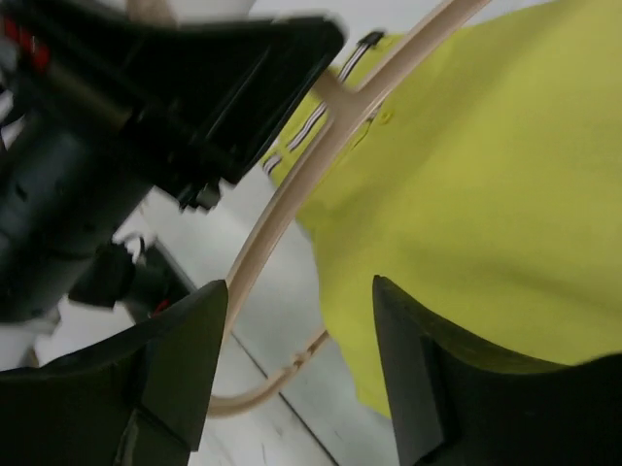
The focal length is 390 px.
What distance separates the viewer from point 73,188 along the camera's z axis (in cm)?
15.2

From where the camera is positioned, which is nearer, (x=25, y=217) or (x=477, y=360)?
(x=477, y=360)

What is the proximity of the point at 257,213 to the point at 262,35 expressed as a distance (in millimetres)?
348

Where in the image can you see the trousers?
[486,194]

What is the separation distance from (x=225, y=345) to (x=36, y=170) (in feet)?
1.103

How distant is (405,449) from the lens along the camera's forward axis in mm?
103

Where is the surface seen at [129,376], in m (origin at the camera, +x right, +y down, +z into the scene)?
(-0.035, 0.027, 0.073)

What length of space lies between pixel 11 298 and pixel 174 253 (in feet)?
1.390

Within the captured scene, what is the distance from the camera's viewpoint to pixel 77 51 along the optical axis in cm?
12.8

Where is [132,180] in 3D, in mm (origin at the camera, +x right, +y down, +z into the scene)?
(-76, -23, 161)

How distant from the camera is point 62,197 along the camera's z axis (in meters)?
0.153

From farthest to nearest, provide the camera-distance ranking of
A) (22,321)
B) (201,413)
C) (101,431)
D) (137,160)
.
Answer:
(22,321)
(137,160)
(201,413)
(101,431)

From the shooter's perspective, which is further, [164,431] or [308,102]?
[308,102]

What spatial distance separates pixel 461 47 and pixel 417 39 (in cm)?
17.8

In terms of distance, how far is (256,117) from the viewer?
0.167 metres

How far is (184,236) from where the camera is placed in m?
0.586

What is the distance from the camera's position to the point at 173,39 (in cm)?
14.4

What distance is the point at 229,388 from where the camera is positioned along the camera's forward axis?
0.421 metres
